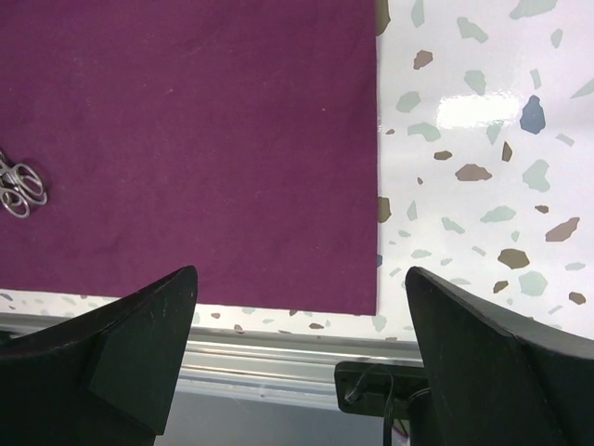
**Question:** camera to the cloth at pixel (186,139) distance pls
I need it in centimetres. A rough figure will do. Just the number.
**Answer:** 25

**Question:** Which one is deeper in the image, the spot at (226,241) or the spot at (202,136)?
**Answer:** spot at (226,241)

**Question:** camera to the spot at (354,383) longer than camera to the spot at (183,285)? Yes or no?
**Answer:** yes

**Question:** Tell me the distance from the viewpoint to the spot at (42,27). I need it in centimetres. A rough figure will do. Just the number.
**Answer:** 23

**Question:** Estimate the distance from the camera to the spot at (497,146). I need it in centimetres. A rough figure will do. Just the number.
**Answer:** 21

**Question:** What's the range from the camera to the spot at (545,170)? I need it in centimetres. A rough figure will do. Just the number.
**Answer:** 22

